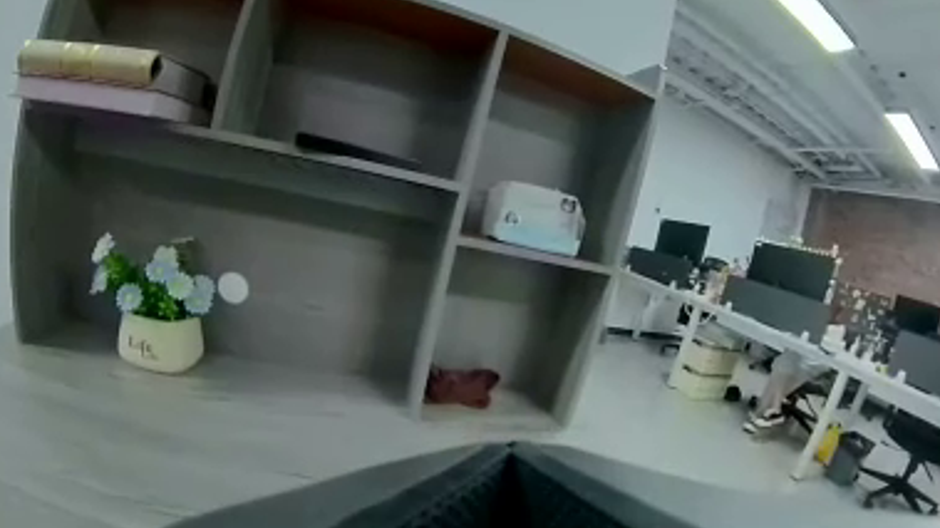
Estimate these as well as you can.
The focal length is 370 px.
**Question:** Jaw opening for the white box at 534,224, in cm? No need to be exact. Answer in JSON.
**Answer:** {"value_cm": 9}

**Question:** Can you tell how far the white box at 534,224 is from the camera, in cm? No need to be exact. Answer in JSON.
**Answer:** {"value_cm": 52}

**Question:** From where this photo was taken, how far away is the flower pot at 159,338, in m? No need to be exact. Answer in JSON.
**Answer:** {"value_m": 0.39}

